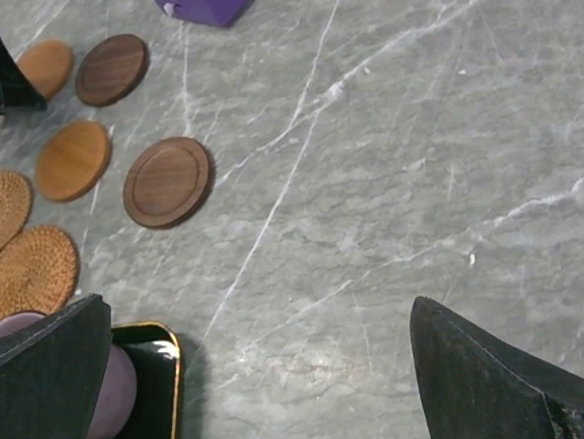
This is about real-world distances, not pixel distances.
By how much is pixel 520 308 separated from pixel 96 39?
1.711 ft

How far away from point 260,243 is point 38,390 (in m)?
0.318

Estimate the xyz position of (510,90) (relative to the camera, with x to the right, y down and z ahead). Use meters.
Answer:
(0.160, -0.095, 0.396)

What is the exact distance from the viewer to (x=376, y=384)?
34.5cm

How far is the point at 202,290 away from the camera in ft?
1.375

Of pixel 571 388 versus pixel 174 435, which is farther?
pixel 174 435

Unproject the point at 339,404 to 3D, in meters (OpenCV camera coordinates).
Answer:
(0.031, 0.123, 0.347)

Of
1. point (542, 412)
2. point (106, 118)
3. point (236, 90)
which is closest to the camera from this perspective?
point (542, 412)

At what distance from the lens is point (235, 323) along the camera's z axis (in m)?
0.398

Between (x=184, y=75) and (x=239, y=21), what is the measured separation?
0.248ft

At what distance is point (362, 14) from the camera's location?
0.476 meters

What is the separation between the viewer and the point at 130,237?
46.7 cm

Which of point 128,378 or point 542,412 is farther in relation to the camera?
point 128,378

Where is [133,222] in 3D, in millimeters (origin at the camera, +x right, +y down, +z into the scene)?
(-142, 3, 473)

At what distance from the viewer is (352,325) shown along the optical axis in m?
0.365

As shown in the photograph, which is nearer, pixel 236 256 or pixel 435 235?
pixel 435 235

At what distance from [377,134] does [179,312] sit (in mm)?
210

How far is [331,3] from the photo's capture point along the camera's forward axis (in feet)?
1.623

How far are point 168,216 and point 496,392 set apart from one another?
39.2 cm

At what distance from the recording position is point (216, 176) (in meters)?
0.460

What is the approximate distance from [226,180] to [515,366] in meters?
0.380

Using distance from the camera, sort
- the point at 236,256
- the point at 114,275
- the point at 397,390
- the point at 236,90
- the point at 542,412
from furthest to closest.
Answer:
1. the point at 236,90
2. the point at 114,275
3. the point at 236,256
4. the point at 397,390
5. the point at 542,412

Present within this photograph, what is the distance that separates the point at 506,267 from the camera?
0.346 meters
